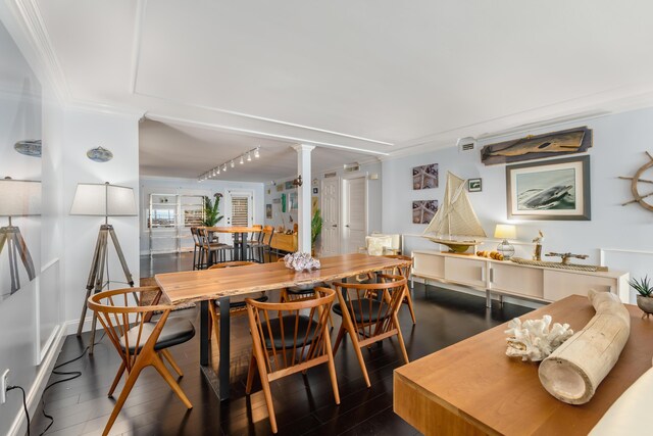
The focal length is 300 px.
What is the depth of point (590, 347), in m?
0.745
